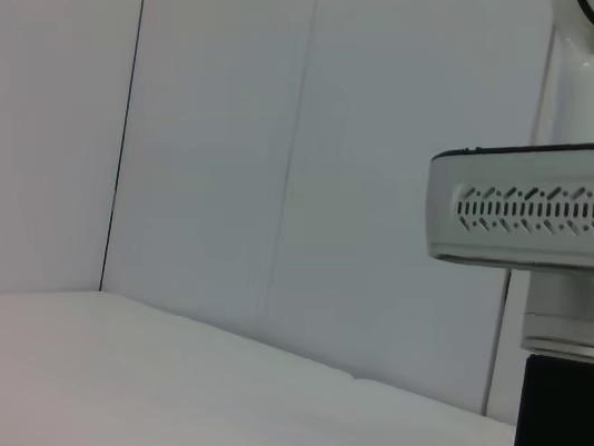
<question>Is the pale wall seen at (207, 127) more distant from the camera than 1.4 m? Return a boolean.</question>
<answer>false</answer>
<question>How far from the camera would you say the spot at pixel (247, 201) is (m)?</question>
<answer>1.082</answer>
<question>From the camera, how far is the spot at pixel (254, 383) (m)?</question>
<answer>0.836</answer>
